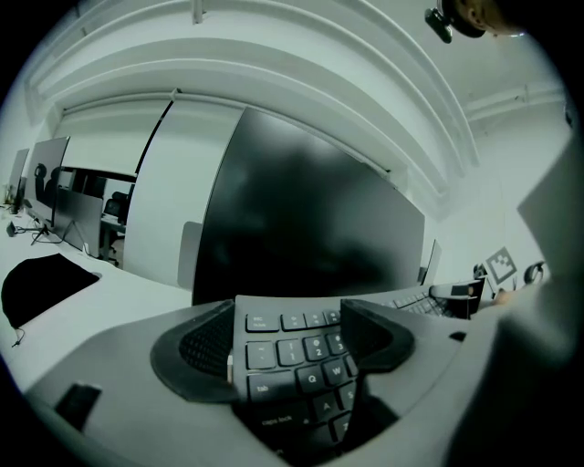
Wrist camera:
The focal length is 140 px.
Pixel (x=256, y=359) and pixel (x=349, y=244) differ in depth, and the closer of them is pixel (x=256, y=359).
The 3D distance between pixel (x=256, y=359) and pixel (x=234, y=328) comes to 2.5 centimetres.
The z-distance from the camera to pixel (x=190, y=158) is 62.2 centimetres.
